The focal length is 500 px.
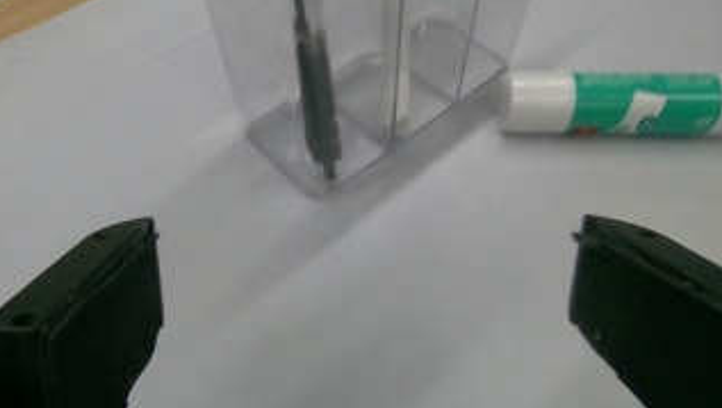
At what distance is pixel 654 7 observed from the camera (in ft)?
0.923

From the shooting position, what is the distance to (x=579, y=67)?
0.256 metres

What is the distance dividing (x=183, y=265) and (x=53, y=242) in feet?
0.197

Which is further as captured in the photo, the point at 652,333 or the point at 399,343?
the point at 399,343

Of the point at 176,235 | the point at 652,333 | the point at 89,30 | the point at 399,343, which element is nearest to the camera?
the point at 652,333

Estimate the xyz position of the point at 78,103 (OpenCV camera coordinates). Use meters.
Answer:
(-0.147, -0.052, 0.245)

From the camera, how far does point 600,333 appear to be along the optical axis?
9.2 centimetres

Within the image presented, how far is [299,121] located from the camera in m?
0.185

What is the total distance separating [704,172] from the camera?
217 millimetres

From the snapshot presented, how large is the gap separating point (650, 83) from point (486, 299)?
0.114 m

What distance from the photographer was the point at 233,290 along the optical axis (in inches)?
7.29

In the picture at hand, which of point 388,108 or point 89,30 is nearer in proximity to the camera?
point 388,108

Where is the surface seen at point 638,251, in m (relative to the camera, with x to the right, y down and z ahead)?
(0.044, 0.008, 0.083)

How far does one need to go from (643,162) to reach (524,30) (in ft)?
0.320

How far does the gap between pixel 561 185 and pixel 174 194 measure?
0.165m

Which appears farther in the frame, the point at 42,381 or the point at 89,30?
the point at 89,30

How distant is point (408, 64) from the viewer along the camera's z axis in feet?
0.619

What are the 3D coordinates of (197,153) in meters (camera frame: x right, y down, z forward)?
(-0.077, -0.023, 0.225)

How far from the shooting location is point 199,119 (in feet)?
0.779

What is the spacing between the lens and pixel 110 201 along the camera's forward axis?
0.688 feet

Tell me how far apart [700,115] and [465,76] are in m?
0.093

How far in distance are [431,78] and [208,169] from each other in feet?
0.344

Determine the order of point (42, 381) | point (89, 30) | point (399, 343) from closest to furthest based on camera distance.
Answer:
1. point (42, 381)
2. point (399, 343)
3. point (89, 30)
